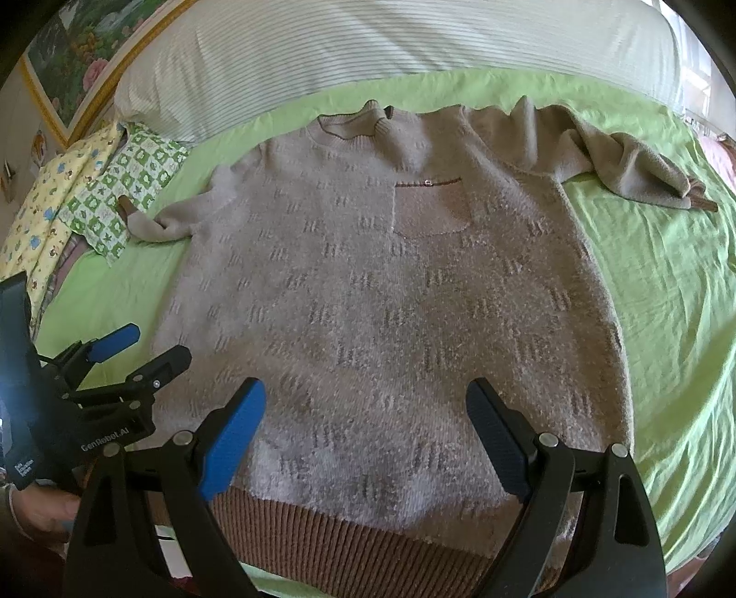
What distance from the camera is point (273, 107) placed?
0.473 metres

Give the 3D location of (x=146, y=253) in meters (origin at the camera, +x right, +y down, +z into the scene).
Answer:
(-0.387, -0.092, 0.386)

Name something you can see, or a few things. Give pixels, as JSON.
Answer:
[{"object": "yellow printed cloth", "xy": [50, 206]}]

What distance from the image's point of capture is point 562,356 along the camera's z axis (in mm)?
153

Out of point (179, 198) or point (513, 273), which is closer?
point (513, 273)

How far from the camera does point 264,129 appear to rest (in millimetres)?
482

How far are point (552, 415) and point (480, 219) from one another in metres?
0.174

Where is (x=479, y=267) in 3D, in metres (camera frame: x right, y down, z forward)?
(0.088, -0.030, 0.209)

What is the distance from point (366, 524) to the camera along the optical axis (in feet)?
0.402

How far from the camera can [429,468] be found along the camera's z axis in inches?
5.29

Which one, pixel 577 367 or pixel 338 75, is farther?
pixel 338 75

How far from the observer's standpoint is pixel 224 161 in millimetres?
465

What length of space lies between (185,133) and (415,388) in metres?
0.771

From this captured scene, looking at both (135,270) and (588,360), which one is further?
(135,270)

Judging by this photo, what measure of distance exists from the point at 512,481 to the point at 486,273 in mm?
166

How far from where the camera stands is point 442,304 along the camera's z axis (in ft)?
0.657

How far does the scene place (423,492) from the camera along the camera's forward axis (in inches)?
5.02

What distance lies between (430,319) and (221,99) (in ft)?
2.095
